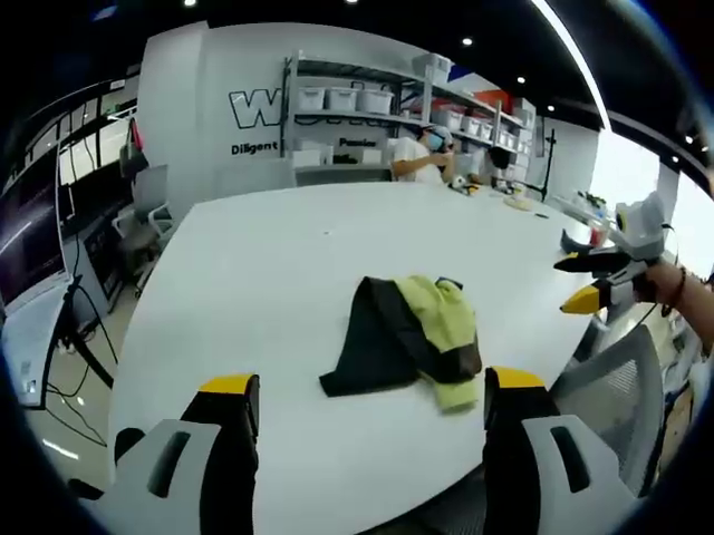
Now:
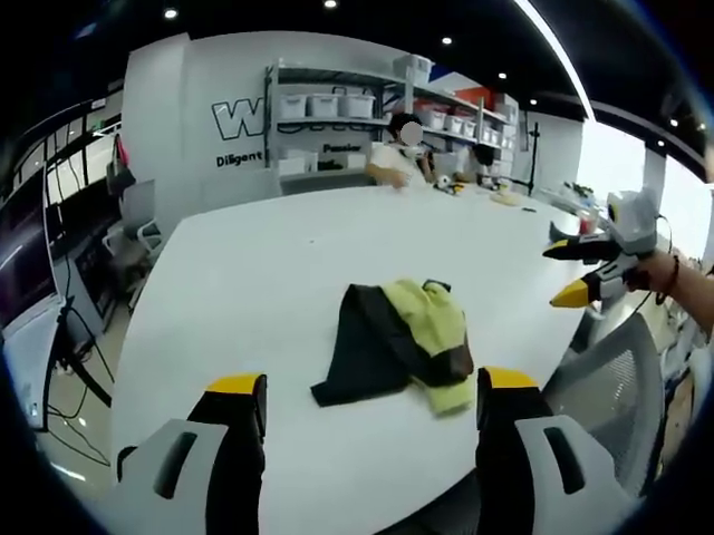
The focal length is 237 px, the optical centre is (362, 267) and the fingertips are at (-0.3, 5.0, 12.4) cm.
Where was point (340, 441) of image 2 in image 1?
[345, 433]
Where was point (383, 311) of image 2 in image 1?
[396, 305]
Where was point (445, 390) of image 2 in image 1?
[452, 387]
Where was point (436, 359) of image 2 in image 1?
[446, 355]
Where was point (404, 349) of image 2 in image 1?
[414, 343]
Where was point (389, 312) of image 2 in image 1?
[402, 306]
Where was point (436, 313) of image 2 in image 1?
[448, 311]
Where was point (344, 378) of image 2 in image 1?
[352, 369]
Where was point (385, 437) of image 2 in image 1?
[390, 430]
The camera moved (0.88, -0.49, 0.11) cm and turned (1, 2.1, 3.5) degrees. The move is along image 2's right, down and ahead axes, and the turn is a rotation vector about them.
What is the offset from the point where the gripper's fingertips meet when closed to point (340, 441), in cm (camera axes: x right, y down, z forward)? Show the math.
In image 1: (345, 433)
Lens distortion: too large to triangulate
Depth by eye ≈ 19.8 cm
Right of the camera ≈ -2.3 cm
Down from the camera ≈ 18.4 cm
From the fingertips = (right, down, depth) - fingertips = (-2.3, 18.4, 19.8) - (-0.3, 5.0, 12.4) = (-2.0, 13.4, 7.4) cm
Between the fingers? no
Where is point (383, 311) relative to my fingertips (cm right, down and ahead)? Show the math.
In image 1: (396, 305)
Lens distortion: small
Without the rotation = (396, 305) rotated by (-1, -2.1, -3.5) degrees = (390, 307)
Parallax in x = 390 - 383 = 7 px, too small to triangulate
Depth by eye ≈ 32.3 cm
Right of the camera ≈ 2.9 cm
Down from the camera ≈ 6.2 cm
From the fingertips = (right, down, depth) - fingertips = (2.9, 6.2, 32.3) - (-0.3, 5.0, 12.4) = (3.2, 1.2, 19.9) cm
Between the fingers? no
